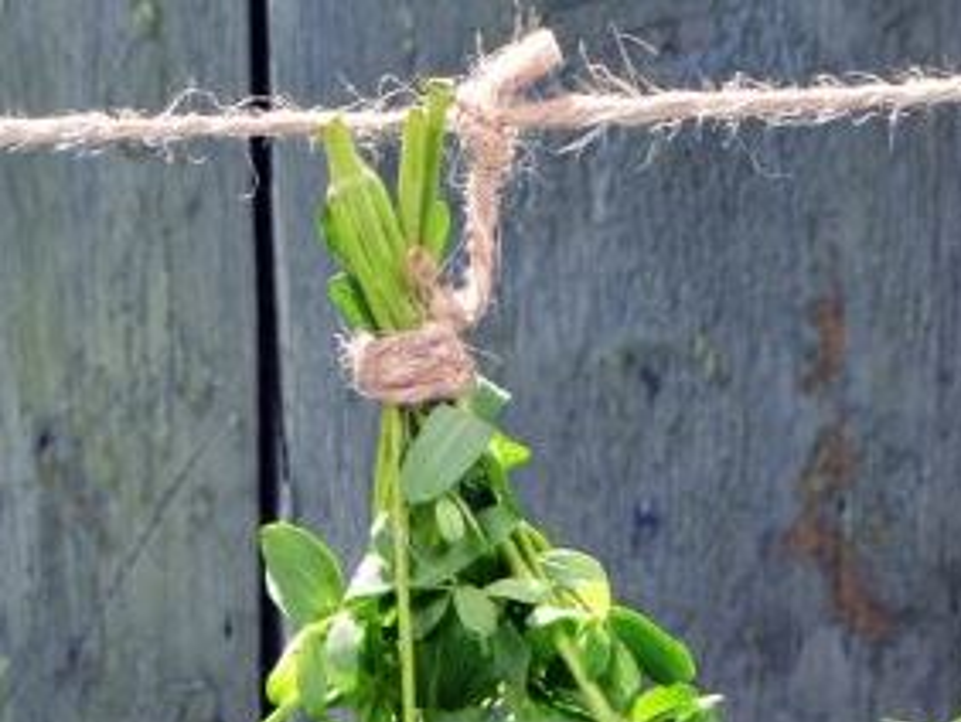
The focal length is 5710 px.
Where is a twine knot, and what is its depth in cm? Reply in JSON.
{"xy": [482, 233], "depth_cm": 86.3}
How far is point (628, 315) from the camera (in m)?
1.039
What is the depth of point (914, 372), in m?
1.040
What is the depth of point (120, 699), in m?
1.053
